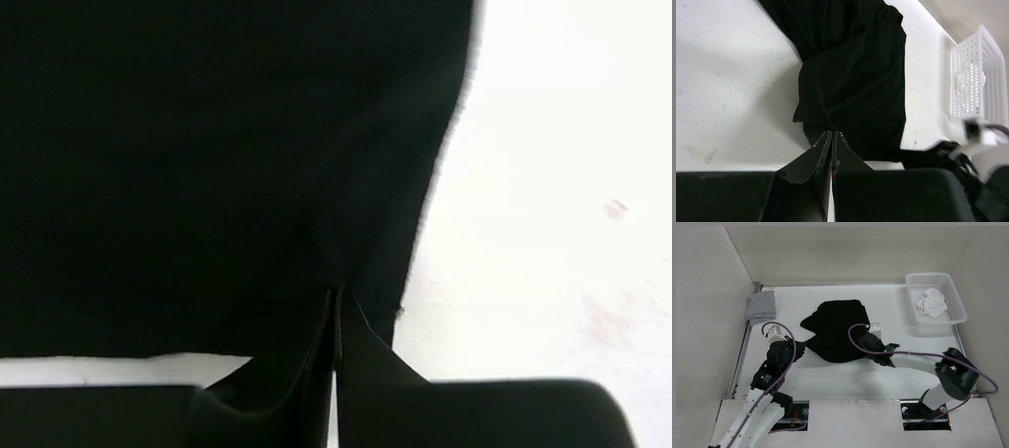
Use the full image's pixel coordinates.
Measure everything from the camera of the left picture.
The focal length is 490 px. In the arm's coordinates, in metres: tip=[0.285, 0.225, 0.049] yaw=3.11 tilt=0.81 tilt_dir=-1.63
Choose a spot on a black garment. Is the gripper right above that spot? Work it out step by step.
Black garment: pixel (202, 122)
Spot straight below the gripper: (336, 289)
Error right in the image: about -0.043 m
Error up in the image: about 0.057 m
Image right, in the arm's axes = (cos(yaw), sin(yaw)) = (cos(3.11), sin(3.11)) = (-1.000, 0.032)
Image up, in the arm's axes = (-sin(yaw), cos(yaw)) = (-0.032, -1.000)
Move = error right * image right + error up * image up = -0.043 * (-1.000, 0.032) + 0.057 * (-0.032, -1.000) = (0.041, -0.058) m
New position = tip + move = (0.285, 0.225) + (0.041, -0.058) = (0.326, 0.167) m
Length of the move = sqrt(0.041^2 + (-0.058)^2) = 0.071 m
Lined up (within 0.02 m)? 0.071 >= 0.02, so no
